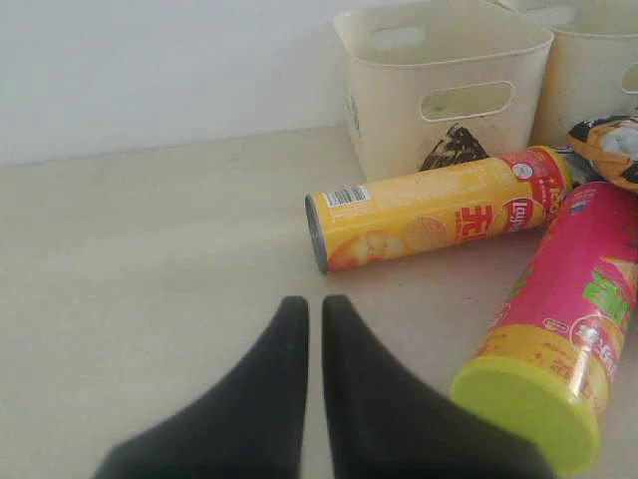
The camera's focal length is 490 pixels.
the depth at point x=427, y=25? 62.5 cm
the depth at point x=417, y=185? 39.7 cm
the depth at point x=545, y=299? 27.5 cm
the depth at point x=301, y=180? 56.4 cm
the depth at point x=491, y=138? 44.7 cm
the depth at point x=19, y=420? 32.7 cm
